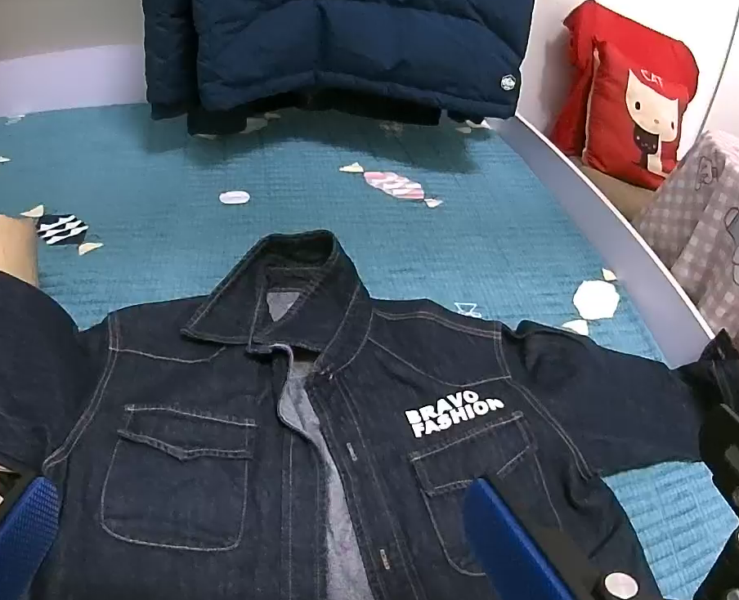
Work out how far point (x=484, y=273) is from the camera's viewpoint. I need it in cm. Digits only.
66.7
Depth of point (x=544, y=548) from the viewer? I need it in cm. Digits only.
8.3
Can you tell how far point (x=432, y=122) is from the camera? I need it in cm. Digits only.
89.2
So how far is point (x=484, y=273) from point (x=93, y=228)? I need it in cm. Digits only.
53.9
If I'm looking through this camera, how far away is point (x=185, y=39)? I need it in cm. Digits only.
59.9
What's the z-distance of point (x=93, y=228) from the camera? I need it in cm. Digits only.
61.2
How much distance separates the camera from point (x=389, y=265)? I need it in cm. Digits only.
64.9
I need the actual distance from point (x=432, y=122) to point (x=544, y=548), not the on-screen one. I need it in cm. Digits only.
89.6
